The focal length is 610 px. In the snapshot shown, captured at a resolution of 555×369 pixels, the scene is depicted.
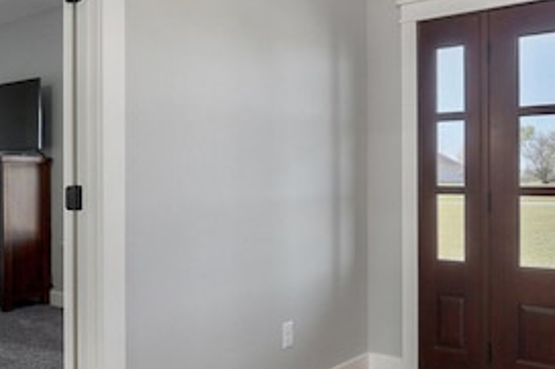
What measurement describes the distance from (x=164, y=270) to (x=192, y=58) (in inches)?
33.3

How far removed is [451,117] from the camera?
10.7ft

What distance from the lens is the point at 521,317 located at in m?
3.02

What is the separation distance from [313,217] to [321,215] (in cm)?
8

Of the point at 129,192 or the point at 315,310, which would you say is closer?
the point at 129,192

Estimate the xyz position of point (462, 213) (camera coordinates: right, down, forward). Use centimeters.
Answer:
(99, 16, 321)

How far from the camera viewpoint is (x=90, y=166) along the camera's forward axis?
7.00 ft

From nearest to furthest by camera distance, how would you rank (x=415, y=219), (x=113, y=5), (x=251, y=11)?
(x=113, y=5)
(x=251, y=11)
(x=415, y=219)

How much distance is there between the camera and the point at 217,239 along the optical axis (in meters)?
2.58

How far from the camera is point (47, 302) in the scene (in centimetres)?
572

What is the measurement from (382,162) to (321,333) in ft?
3.40

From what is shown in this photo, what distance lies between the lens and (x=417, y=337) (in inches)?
132

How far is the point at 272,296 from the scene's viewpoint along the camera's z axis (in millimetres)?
2885

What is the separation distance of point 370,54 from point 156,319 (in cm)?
204

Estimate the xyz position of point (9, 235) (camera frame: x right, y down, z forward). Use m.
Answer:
(-2.34, 0.45, 5.48)

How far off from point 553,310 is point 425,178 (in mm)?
940

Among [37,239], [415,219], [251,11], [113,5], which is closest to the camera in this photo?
[113,5]

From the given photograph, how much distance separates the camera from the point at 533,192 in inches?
117

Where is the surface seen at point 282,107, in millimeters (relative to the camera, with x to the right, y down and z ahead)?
(31, -370, 2948)

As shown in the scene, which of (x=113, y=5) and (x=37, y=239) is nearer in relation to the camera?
(x=113, y=5)

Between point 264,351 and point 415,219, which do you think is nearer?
point 264,351

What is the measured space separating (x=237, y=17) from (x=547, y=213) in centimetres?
175

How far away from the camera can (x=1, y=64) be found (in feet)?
20.9
